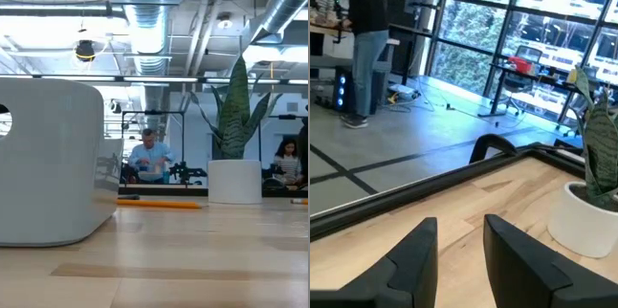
Is the black frame rail at <360, 206> left or right of the gripper, and by how much (cm)? No need to be exact. Reply in plain English.
Answer:
Close to 10 centimeters left.
What is the projected distance from the fingertips to the black frame rail at <360, 206> along the approach direction (cm)? No need to be exact. Reply in plain English.
Answer:
Approximately 27 centimeters.
